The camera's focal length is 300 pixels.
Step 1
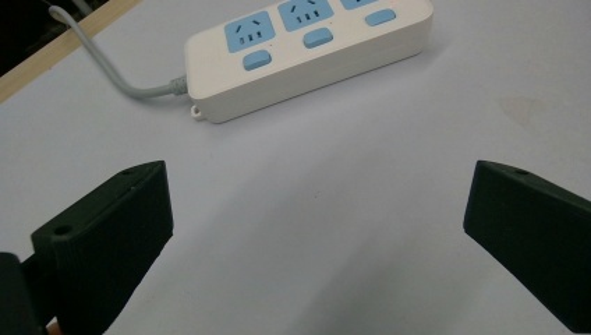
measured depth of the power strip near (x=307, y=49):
19cm
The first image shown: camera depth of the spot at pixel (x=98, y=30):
32cm
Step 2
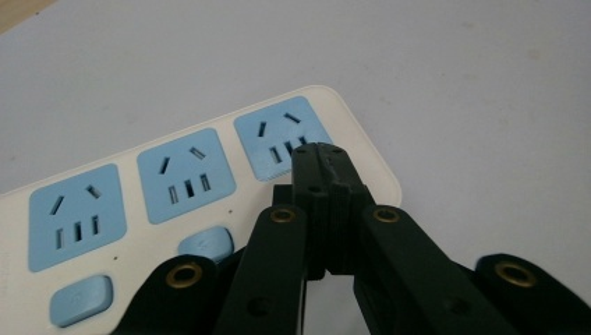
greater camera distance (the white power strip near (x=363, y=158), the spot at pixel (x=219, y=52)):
The spot at pixel (x=219, y=52)
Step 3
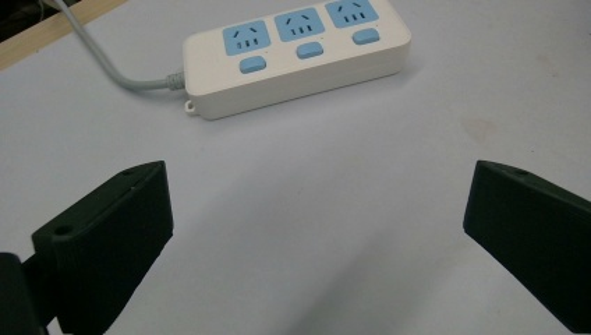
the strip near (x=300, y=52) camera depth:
21cm
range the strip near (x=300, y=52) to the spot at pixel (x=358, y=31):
5cm
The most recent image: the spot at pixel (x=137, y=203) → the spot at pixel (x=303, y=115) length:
17cm
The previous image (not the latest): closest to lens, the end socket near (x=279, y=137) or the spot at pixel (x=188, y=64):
The end socket near (x=279, y=137)
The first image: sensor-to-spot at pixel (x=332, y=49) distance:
19cm
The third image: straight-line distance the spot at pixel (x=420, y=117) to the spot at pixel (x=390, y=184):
6cm
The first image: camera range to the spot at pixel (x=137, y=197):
8cm
